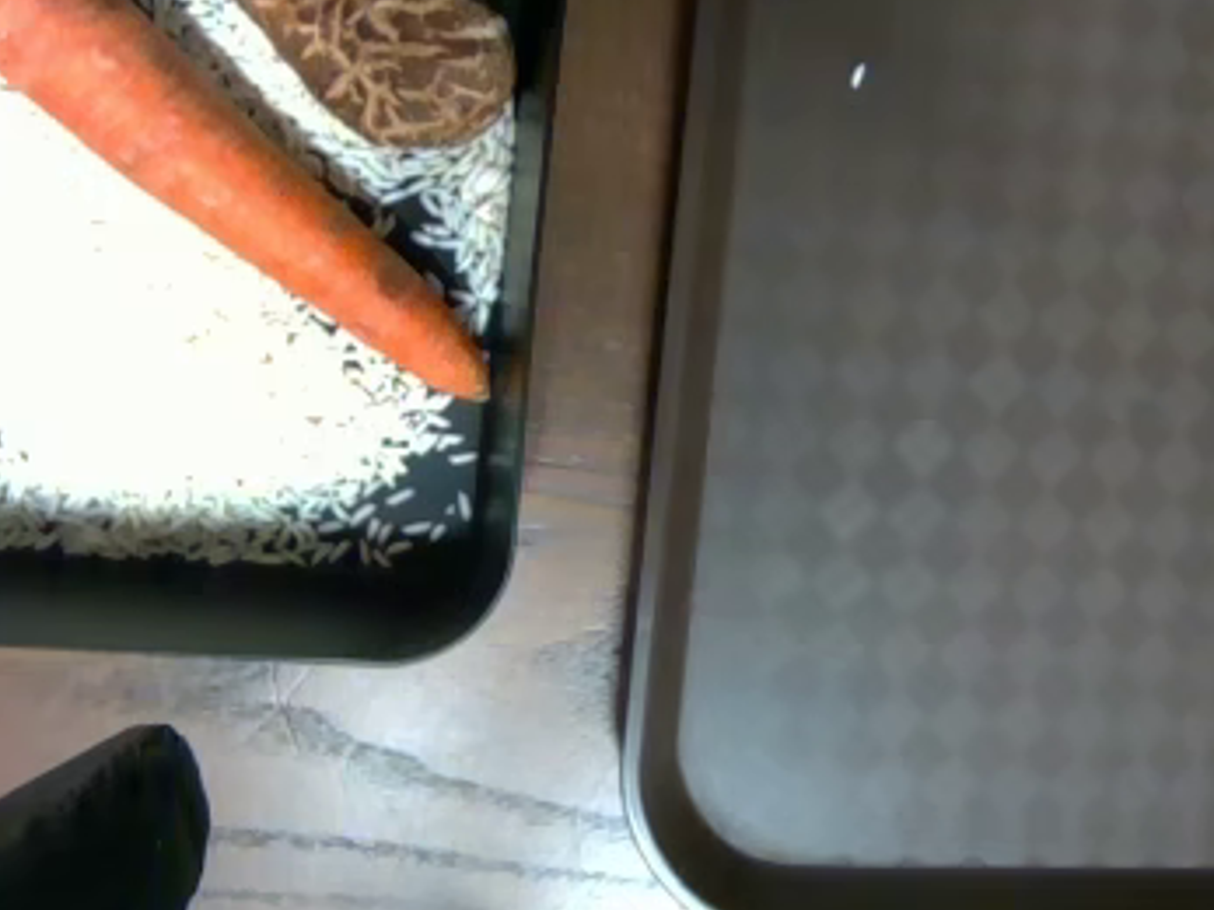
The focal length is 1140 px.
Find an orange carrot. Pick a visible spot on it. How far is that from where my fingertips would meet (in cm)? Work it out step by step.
Where the fingertips would meet: pixel (732, 781), depth ~ 9.5 cm
Orange carrot: pixel (61, 33), depth ~ 22.1 cm
Forward = object depth - fingertip depth = 22.1 - 9.5 = 12.6 cm
Right of the fingertips ~ -13.3 cm
Down from the fingertips ~ -10.2 cm
Straight-line distance = sqrt(forward**2 + right**2 + down**2) = sqrt(12.6**2 + (-13.3)**2 + (-10.2)**2) = 21.0 cm
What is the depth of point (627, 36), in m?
0.269
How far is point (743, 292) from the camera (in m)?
0.278
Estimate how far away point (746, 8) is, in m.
0.273
